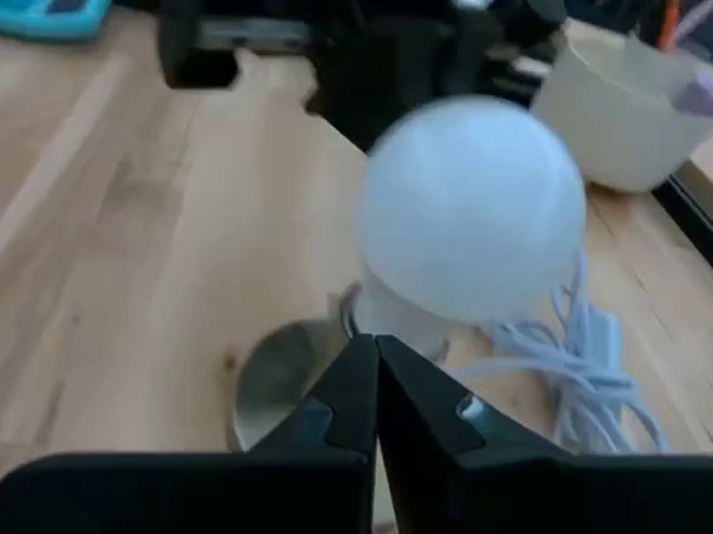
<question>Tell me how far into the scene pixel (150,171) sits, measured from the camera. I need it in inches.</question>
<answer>11.1</answer>
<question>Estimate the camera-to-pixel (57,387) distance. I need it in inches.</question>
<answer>7.2</answer>
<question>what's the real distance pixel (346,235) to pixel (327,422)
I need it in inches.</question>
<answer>9.3</answer>
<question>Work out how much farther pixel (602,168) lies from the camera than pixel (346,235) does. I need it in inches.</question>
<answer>4.6</answer>
